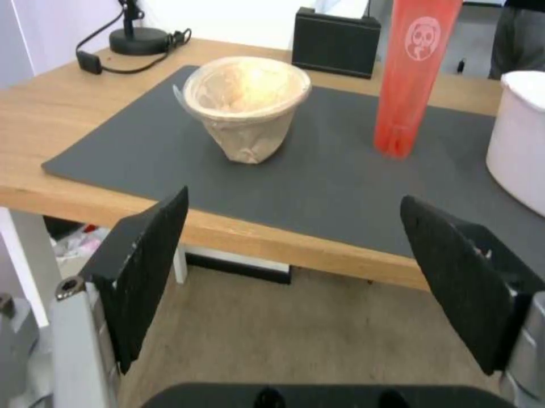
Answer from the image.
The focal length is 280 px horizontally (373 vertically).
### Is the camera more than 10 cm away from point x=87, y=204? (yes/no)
yes

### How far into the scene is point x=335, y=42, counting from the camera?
65.7 cm

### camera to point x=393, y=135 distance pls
38.6 cm

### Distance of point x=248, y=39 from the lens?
82.6 cm

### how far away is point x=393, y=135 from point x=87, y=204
38.4 cm

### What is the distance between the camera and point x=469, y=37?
244.3 cm

